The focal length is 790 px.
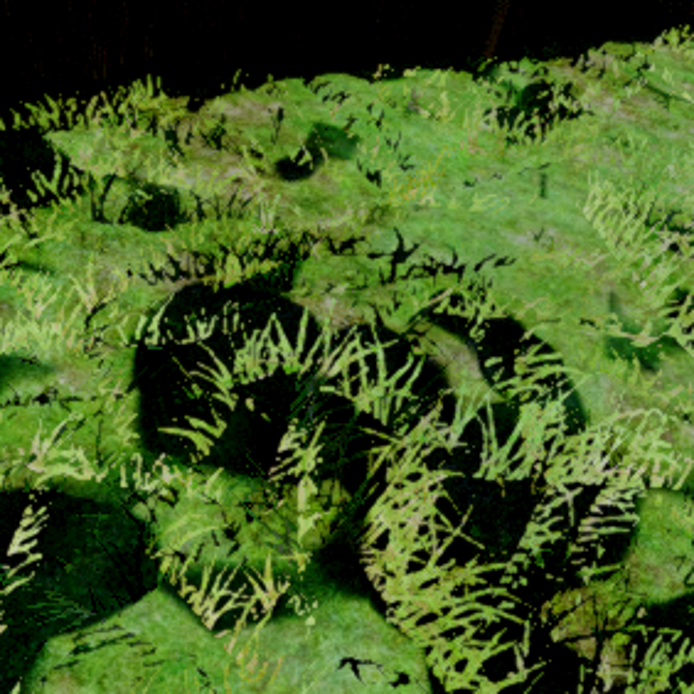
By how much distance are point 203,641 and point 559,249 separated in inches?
65.2

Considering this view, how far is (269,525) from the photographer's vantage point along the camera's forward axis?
187 centimetres

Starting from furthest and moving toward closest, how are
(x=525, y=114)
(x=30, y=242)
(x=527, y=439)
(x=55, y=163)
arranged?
(x=525, y=114) > (x=55, y=163) > (x=30, y=242) > (x=527, y=439)

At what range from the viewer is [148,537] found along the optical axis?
5.93ft

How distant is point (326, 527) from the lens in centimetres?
188

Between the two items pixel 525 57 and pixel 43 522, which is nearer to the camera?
pixel 43 522

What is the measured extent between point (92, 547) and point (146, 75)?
63.1 inches

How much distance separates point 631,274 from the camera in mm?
2624

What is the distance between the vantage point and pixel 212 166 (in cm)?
261

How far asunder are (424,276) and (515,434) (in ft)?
2.23

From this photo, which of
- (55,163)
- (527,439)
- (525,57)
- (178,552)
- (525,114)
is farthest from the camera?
(525,57)

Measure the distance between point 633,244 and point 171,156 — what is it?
1.55m

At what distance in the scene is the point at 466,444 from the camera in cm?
196

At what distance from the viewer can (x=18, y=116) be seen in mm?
2516

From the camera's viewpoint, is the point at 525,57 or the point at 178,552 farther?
the point at 525,57

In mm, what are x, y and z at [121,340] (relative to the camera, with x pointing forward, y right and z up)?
(2132, -535, 24)

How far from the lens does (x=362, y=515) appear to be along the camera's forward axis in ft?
6.27

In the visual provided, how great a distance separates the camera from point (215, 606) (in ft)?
5.72

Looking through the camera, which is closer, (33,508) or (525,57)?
(33,508)

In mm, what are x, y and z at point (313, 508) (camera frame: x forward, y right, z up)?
(1907, -60, -366)

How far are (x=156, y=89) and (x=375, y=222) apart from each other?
88cm

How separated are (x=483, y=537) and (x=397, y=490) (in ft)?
0.79

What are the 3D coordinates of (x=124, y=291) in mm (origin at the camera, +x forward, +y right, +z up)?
(2233, -558, 154)
